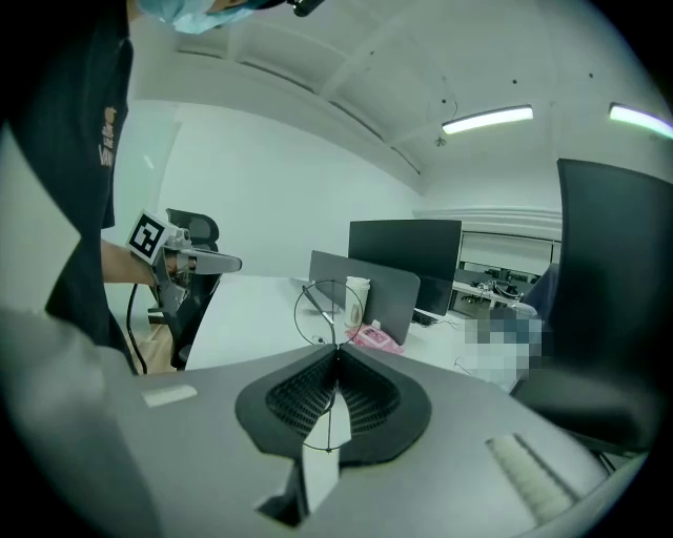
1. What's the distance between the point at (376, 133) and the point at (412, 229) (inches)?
114.8 inches
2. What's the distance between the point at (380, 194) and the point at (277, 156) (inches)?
65.4 inches
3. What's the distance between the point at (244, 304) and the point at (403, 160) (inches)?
143.2 inches
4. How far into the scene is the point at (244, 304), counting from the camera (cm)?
62.3 centimetres
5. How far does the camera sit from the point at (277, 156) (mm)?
1570 millimetres
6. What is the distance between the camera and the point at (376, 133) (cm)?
236.6 centimetres
